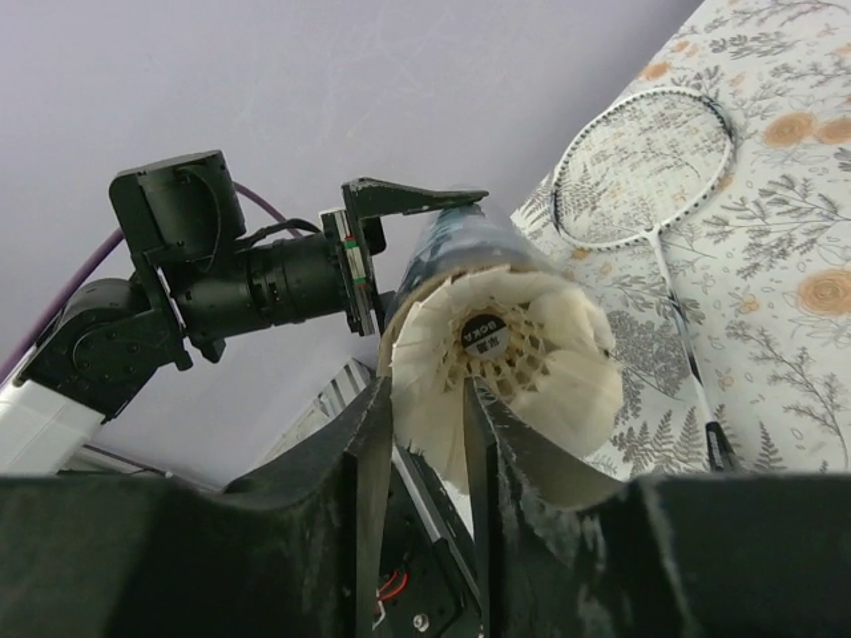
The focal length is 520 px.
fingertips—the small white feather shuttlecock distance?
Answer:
Roughly 41 mm
